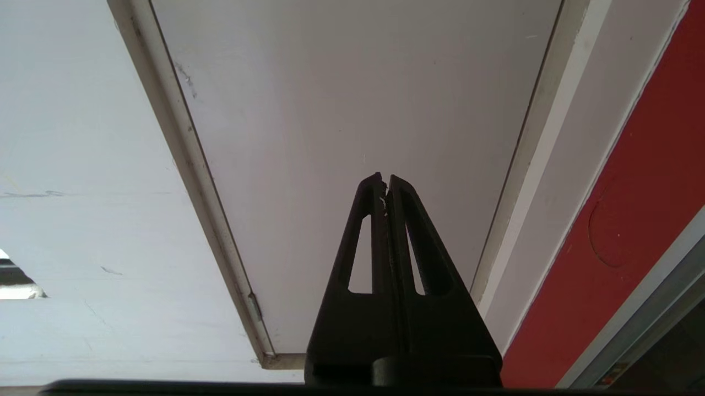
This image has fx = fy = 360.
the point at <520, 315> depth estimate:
830 millimeters
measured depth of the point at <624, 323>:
519 millimeters
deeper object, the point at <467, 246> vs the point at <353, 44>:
the point at <467, 246>
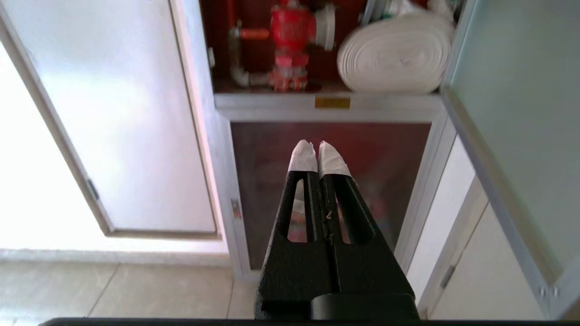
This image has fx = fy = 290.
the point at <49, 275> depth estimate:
1432 millimeters
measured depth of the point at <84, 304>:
1318 millimeters
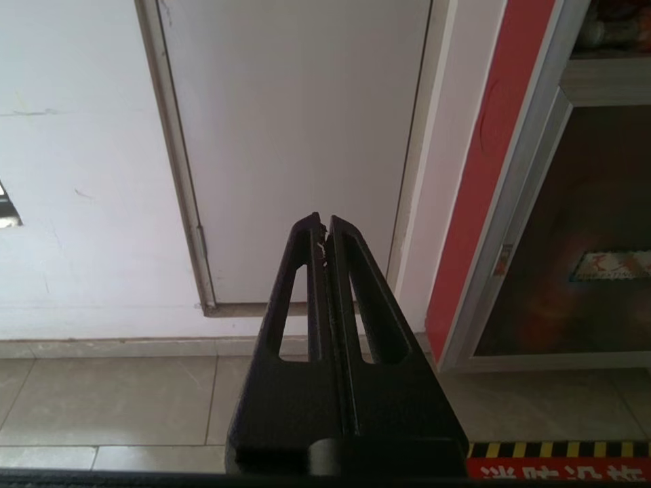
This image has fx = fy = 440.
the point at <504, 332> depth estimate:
1153 millimeters
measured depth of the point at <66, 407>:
1257 millimeters
